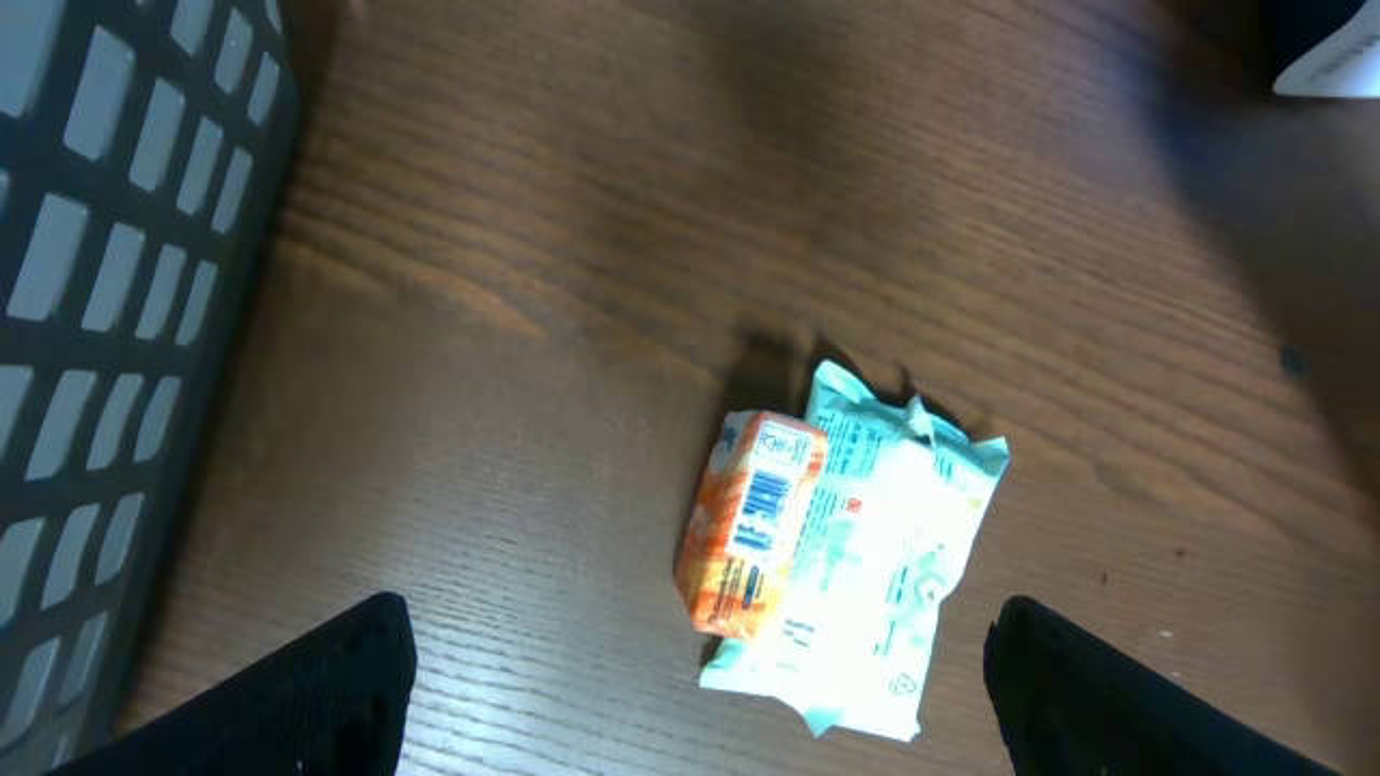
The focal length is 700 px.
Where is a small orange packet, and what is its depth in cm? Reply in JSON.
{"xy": [768, 453], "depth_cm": 23.1}
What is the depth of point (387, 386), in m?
0.266
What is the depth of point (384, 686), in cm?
8.8
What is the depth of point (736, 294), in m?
0.286
